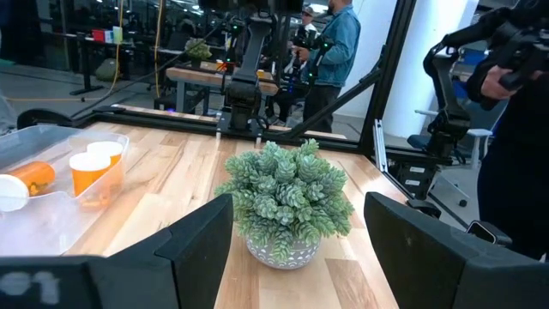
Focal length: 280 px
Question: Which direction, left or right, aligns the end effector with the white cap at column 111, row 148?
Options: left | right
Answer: left

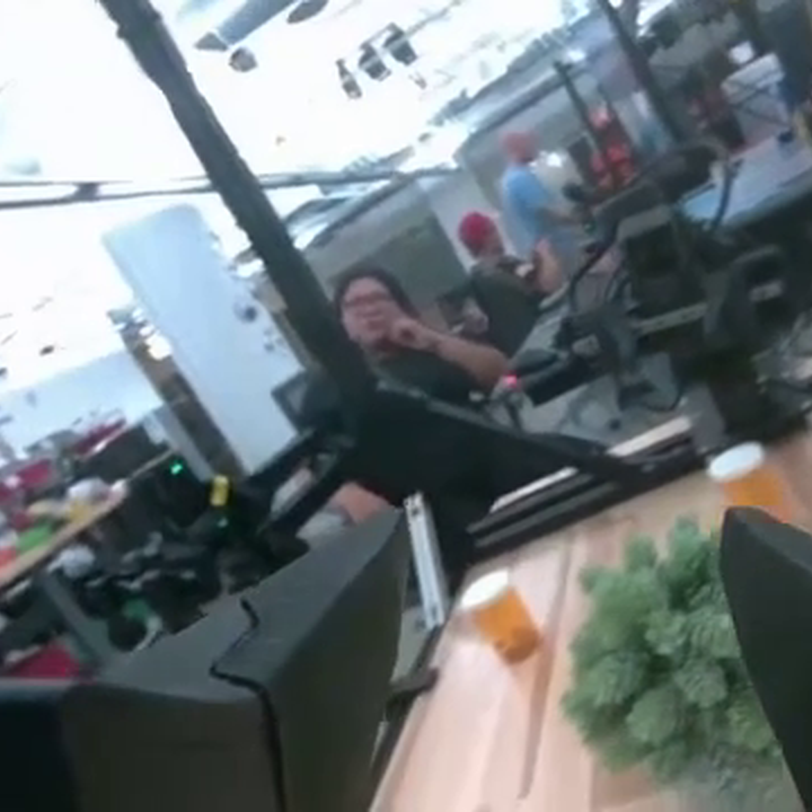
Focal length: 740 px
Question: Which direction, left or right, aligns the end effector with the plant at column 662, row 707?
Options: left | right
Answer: right

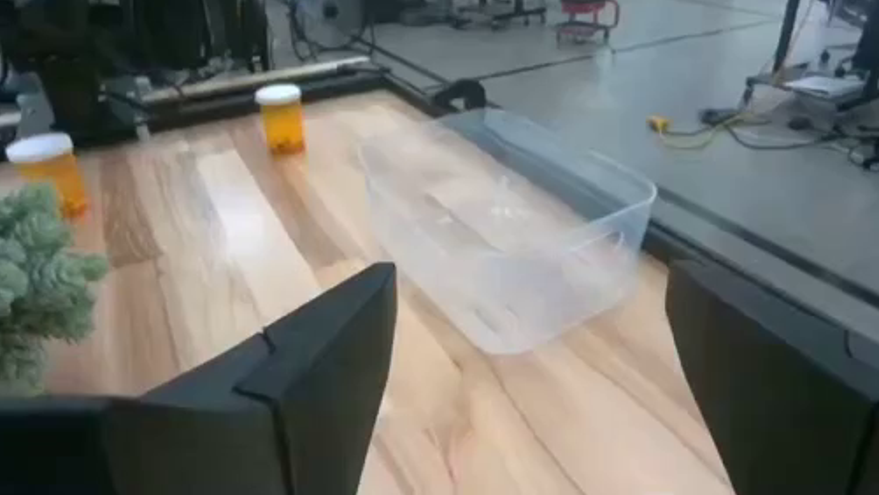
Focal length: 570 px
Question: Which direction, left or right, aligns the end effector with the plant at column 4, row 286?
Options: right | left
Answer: left

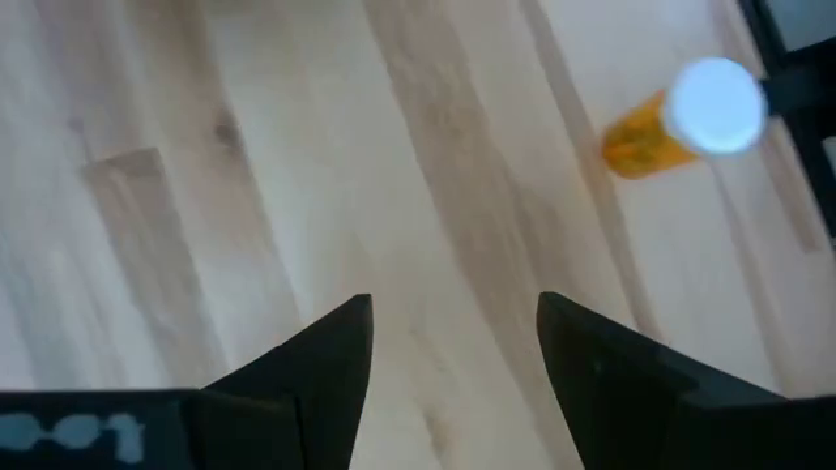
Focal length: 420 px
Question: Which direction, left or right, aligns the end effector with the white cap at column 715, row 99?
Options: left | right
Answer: right

